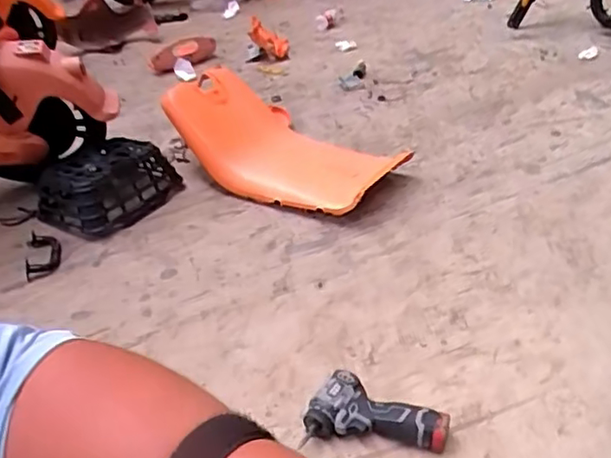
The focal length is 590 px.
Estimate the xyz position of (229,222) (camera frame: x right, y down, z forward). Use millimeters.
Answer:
(-183, -16, 1432)

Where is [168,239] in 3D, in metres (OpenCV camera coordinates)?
(-0.317, 0.025, 1.369)

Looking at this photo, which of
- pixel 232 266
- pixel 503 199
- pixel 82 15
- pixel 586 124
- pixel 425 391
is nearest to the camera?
pixel 425 391

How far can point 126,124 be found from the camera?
181.8 centimetres

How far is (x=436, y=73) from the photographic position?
86.38 inches

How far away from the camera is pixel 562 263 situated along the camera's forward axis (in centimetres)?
125.3

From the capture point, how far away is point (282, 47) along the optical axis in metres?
2.289

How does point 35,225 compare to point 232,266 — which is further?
point 35,225

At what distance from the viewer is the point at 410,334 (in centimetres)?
109.3

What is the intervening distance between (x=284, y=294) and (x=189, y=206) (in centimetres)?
42.7

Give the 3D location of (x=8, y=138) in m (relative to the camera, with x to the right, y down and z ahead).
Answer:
(-0.679, -0.207, 1.355)

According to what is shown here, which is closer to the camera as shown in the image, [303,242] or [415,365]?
[415,365]

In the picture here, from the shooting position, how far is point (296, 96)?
208.7cm

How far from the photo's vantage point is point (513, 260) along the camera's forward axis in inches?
49.28

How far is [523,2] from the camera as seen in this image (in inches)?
99.81

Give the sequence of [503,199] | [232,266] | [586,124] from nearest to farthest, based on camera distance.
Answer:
[232,266]
[503,199]
[586,124]

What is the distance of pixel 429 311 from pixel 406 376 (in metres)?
0.174

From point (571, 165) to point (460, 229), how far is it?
18.05 inches

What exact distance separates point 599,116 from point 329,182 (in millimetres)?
1025

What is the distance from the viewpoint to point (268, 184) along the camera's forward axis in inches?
58.13

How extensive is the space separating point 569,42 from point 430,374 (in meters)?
1.905

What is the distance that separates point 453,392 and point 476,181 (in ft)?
2.398

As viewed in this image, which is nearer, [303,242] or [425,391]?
[425,391]
